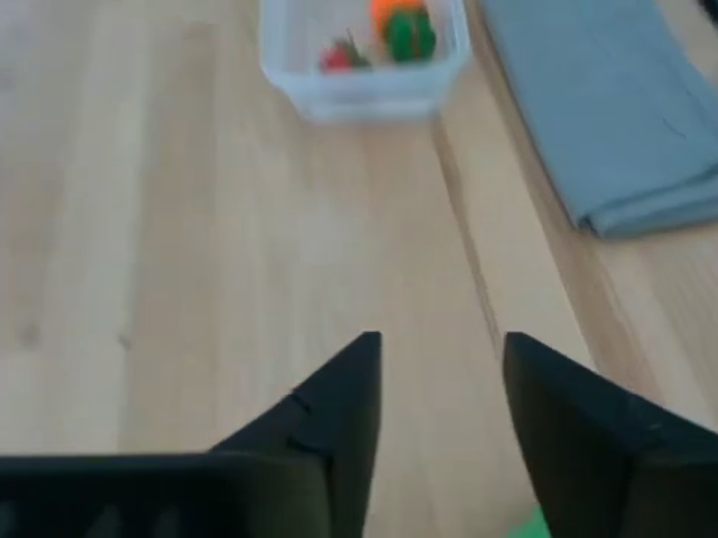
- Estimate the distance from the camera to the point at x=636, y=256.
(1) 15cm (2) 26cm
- 2
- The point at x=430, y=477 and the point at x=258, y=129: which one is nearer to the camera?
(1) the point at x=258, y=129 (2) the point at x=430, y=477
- 2
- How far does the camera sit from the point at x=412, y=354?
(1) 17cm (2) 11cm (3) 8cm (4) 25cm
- 4
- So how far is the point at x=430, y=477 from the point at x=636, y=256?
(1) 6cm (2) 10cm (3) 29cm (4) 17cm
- 4
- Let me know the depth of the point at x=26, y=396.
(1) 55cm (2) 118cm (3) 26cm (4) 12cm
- 3
